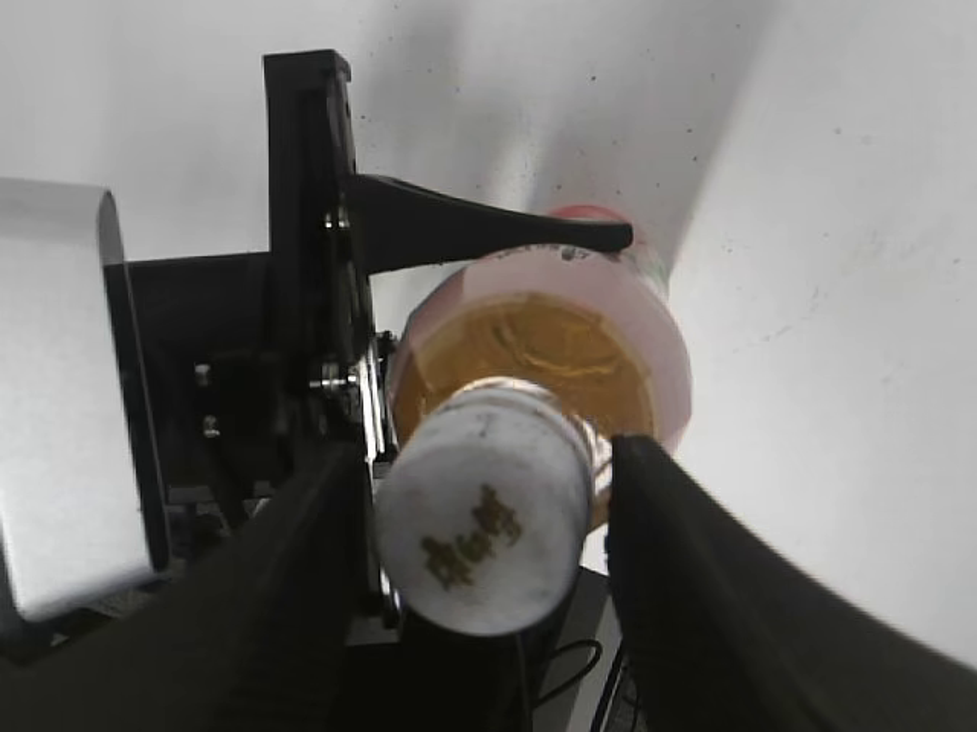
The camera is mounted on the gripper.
[request] I want to know how far the white cap is from the camera. In centimetres, please.
[reply] The depth is 9.2 cm.
[request] Quick check: width of the white cap? In centimetres, please.
[reply] Maybe 2.6 cm.
